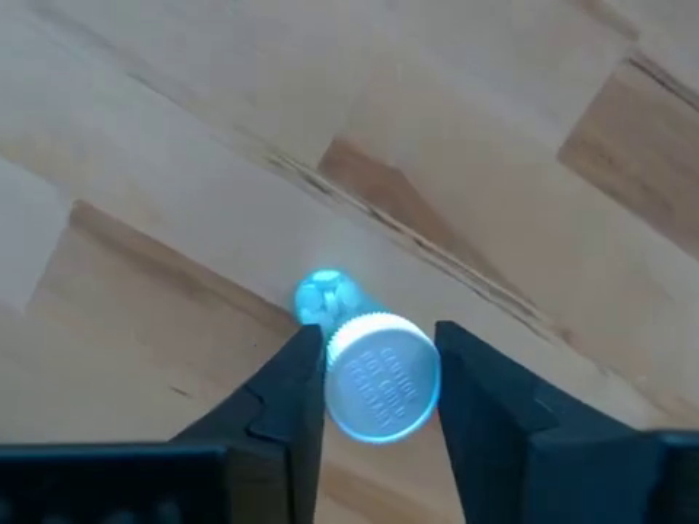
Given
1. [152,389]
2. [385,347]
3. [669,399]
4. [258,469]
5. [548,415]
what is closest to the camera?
[258,469]

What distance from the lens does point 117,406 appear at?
0.155 meters

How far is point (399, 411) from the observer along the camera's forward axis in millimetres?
96

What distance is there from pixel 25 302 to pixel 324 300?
0.093m

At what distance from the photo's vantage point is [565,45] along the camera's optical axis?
142 mm

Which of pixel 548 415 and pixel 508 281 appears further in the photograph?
pixel 508 281

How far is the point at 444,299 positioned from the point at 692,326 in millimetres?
97

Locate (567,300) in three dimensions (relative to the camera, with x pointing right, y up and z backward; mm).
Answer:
(76, -13, -166)

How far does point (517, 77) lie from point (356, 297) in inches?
3.24

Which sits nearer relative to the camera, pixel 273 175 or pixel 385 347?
pixel 385 347

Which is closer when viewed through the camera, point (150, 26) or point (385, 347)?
point (385, 347)

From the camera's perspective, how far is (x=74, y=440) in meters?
0.156

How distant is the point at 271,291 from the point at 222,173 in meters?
0.040

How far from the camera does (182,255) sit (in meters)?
0.144

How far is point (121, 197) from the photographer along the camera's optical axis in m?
0.138

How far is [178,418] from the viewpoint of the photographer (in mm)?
159

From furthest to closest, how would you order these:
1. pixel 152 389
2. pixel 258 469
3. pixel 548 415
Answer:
pixel 152 389 > pixel 548 415 > pixel 258 469

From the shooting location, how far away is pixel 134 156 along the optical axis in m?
0.135

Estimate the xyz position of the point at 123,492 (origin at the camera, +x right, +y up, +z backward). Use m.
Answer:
(-0.017, -0.017, -0.034)

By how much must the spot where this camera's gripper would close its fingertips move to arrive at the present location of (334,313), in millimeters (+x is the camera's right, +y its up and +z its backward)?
(-12, 3, -34)

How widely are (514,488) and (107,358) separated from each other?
0.133 meters

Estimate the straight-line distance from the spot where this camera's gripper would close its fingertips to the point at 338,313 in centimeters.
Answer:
3.6

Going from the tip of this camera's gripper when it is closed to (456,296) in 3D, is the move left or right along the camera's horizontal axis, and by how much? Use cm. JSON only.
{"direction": "right", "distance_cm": 2.9}

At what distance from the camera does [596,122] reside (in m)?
0.150

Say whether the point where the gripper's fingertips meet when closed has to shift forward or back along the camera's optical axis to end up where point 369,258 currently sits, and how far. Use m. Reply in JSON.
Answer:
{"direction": "forward", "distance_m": 0.043}

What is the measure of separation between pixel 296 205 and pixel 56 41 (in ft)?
0.261

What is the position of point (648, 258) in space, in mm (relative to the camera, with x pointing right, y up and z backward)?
(104, 1, -166)
